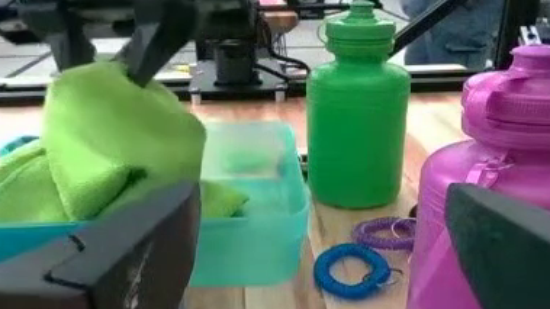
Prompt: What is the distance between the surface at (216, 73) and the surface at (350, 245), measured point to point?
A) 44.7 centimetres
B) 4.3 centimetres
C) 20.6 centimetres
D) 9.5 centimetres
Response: A

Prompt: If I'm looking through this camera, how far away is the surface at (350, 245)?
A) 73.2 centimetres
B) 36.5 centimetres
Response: B

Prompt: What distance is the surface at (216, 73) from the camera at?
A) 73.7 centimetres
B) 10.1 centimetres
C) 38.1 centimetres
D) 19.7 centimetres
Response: A

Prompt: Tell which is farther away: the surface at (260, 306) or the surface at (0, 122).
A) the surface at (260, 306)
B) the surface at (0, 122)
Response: B

